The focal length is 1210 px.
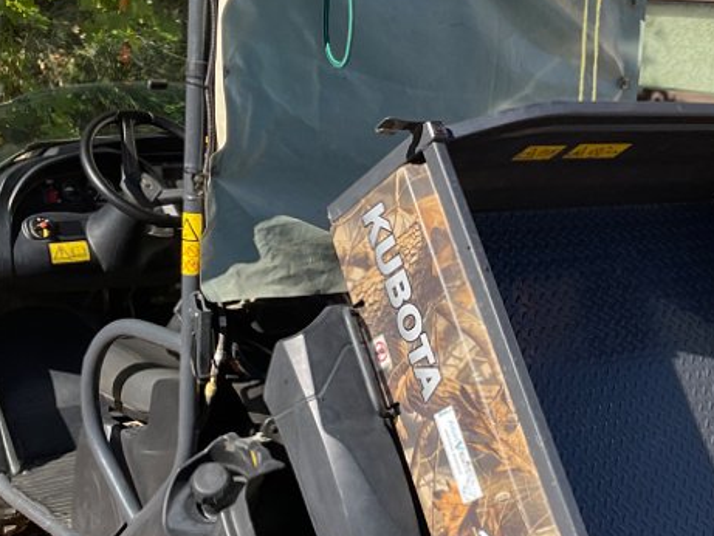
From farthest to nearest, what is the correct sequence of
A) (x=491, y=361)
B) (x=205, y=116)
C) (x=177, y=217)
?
(x=177, y=217) > (x=205, y=116) > (x=491, y=361)

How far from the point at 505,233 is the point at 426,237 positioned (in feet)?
1.75

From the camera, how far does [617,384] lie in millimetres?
2804

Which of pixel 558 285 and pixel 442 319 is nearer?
pixel 442 319

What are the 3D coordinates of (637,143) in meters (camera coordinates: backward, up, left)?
(-2.71, 0.28, -0.63)

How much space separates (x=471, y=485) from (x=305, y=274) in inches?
32.5

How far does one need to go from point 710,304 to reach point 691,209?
263 mm

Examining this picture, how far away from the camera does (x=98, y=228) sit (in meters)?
3.94

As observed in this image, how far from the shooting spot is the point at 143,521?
10.0ft

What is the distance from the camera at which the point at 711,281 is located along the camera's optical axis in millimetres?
3080

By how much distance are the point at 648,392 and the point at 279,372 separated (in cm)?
90

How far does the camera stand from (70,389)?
420 cm

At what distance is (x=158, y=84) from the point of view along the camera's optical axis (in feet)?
13.5

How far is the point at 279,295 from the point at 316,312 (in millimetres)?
330

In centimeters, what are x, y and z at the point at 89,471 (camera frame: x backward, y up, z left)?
(-341, -57, 75)

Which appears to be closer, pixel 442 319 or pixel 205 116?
pixel 442 319

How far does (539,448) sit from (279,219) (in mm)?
1022

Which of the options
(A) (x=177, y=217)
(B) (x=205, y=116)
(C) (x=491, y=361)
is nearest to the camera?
(C) (x=491, y=361)

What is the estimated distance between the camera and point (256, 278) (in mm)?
2846

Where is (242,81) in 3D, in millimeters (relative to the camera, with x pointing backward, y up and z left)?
(-2823, 427, 261)

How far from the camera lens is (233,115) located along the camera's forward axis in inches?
111

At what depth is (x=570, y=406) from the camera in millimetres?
2730

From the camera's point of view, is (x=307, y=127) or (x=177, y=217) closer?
(x=307, y=127)
